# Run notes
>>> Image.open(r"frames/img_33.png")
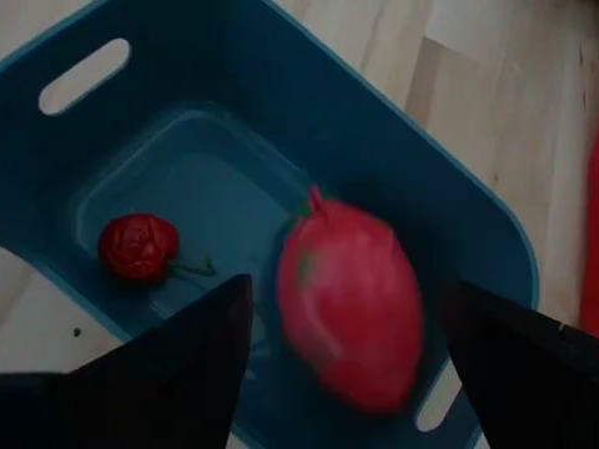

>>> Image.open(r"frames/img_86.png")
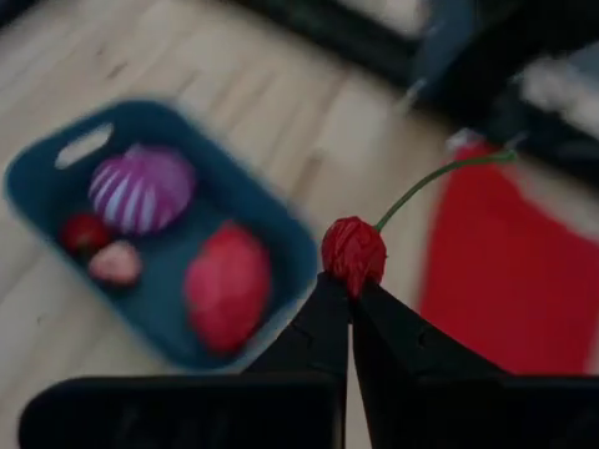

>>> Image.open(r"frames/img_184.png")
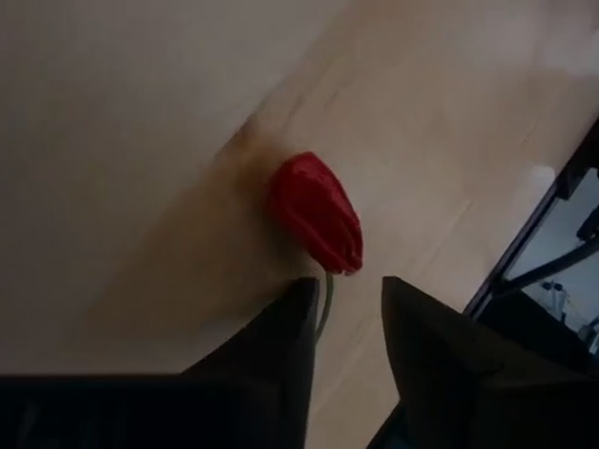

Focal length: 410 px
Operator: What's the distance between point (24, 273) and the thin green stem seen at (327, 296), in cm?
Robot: 6.6cm
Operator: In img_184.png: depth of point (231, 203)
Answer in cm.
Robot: 7.8cm
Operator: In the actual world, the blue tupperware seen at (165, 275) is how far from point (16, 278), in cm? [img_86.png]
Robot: 8.2cm
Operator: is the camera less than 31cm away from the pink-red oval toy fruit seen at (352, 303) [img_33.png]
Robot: Yes
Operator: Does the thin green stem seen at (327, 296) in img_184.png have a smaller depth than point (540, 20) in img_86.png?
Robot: Yes
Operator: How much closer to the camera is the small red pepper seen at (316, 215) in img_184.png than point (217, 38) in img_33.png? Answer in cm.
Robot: 6.2cm
